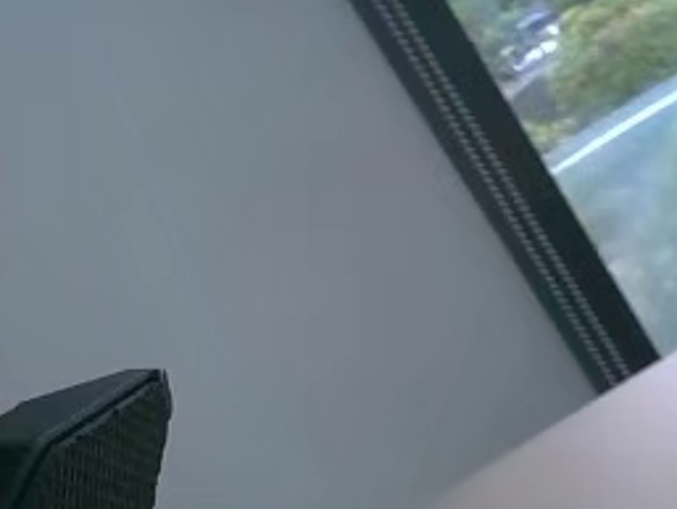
(1) Pixel (x=88, y=460) and pixel (x=644, y=46): distance?
1. 66 cm 2. 97 cm
Solution: 2. 97 cm
(2) Pixel (x=507, y=336) and pixel (x=385, y=80): distance?
1. 17 cm 2. 25 cm
Solution: 2. 25 cm
(3) Pixel (x=665, y=46) and pixel (x=101, y=420): distance?
1. 97 cm 2. 51 cm
Solution: 1. 97 cm
